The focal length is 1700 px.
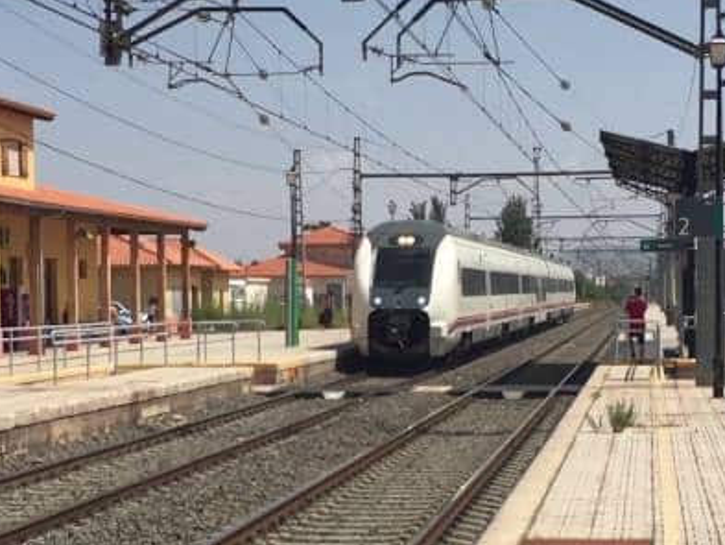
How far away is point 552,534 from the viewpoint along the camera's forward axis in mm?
12130

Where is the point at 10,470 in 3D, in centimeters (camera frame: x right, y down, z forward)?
(-377, 212, 1806)

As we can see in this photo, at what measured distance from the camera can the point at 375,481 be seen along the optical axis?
16.4 m

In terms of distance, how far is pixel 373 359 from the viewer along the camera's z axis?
1423 inches

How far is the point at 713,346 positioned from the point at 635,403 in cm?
232

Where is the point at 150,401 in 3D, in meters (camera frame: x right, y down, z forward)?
(-3.14, 1.92, 25.06)

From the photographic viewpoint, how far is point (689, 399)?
25992 millimetres

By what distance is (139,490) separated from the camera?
50.0ft

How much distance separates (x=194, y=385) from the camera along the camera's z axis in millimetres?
27266

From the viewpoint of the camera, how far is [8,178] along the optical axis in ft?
137

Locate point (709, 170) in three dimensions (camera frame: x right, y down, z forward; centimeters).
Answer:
(551, -160, 2733)

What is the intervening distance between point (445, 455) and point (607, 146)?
1107 cm

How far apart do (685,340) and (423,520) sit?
2286cm

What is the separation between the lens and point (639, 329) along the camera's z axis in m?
35.2

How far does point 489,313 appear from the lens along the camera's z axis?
141 ft
